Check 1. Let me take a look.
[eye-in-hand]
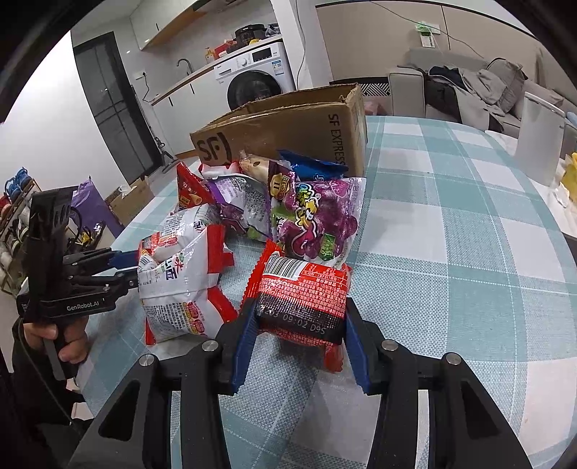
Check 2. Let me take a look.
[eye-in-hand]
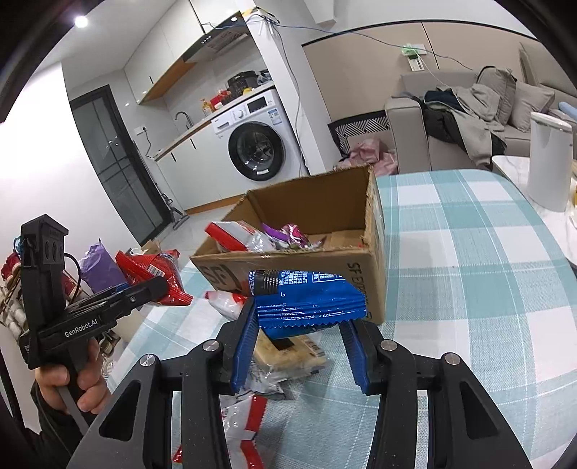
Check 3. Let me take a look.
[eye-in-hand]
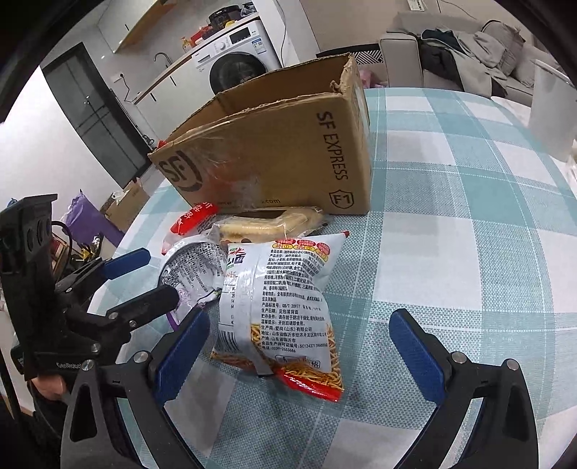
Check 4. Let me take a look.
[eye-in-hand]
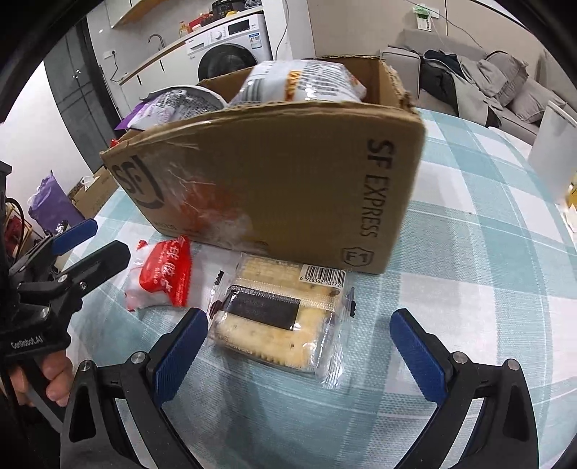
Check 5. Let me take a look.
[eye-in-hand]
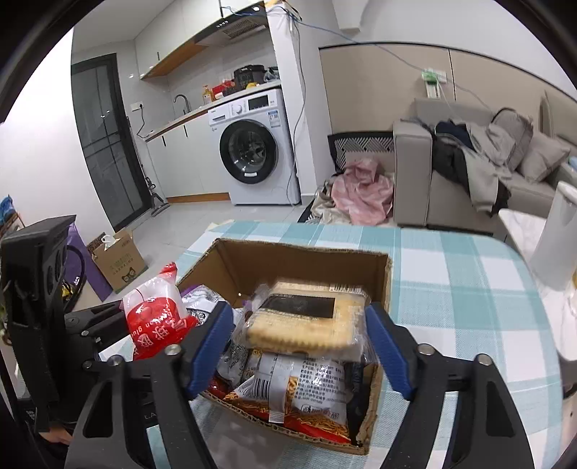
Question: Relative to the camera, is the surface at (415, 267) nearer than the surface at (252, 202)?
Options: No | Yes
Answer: Yes

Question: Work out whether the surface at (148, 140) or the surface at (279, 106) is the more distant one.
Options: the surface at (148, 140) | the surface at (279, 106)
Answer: the surface at (148, 140)

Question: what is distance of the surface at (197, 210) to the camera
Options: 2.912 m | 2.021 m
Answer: 2.021 m

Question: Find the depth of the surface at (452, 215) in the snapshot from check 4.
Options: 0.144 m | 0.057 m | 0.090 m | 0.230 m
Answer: 0.144 m

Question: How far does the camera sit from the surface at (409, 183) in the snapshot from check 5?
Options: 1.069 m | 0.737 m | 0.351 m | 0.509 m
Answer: 1.069 m

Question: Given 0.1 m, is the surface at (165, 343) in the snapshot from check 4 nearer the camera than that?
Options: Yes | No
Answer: Yes

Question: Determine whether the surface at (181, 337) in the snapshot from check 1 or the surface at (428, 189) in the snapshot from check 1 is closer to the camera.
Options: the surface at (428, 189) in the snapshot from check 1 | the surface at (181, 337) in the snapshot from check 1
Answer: the surface at (181, 337) in the snapshot from check 1

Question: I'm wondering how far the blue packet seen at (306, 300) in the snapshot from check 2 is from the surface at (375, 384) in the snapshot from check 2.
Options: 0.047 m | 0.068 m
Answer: 0.047 m

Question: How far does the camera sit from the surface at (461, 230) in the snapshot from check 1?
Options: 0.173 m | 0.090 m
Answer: 0.173 m

